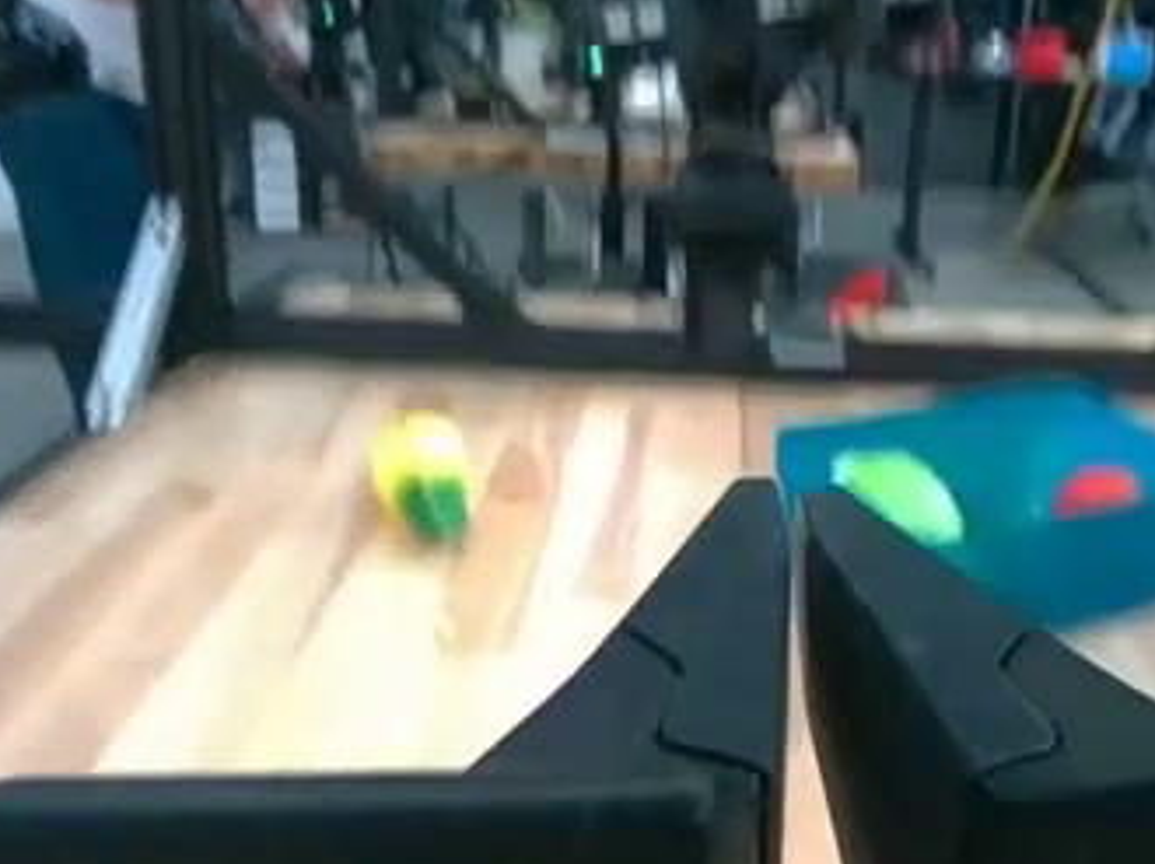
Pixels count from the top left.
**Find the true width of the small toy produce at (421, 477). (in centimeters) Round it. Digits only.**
5

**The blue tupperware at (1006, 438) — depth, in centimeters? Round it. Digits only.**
60

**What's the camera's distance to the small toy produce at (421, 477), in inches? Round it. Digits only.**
22

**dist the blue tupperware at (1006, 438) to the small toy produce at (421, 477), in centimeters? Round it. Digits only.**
30

